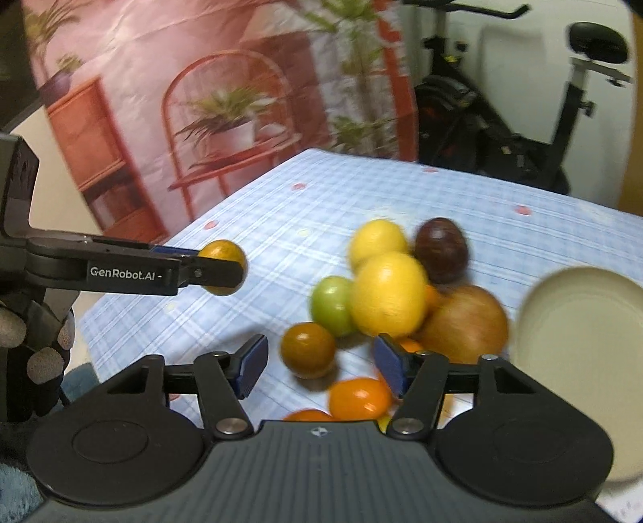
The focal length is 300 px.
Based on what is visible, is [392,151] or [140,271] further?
[392,151]

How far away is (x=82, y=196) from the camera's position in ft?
2.222

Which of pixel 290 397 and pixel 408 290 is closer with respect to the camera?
pixel 408 290

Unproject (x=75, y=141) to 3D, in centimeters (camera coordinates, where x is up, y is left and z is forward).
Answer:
(35.5, 69.3, 58.6)

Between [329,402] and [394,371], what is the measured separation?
0.089 m

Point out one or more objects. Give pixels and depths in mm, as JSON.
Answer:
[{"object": "small dark-orange fruit", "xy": [308, 349], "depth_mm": 194}]

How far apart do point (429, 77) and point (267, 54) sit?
64.9 cm

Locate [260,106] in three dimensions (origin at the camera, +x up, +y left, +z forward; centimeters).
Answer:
(48.9, 17.9, 81.1)

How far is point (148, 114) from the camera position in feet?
2.191

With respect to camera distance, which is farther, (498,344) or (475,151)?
(475,151)

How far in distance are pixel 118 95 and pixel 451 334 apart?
92.2 centimetres

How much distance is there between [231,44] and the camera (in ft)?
2.175

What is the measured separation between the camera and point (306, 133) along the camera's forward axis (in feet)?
3.040

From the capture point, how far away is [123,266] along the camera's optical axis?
0.117m

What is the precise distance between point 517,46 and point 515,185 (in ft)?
3.081

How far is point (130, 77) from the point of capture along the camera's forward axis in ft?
1.904

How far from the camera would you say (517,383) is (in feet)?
0.225

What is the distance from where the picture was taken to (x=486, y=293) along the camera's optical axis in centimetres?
17.3
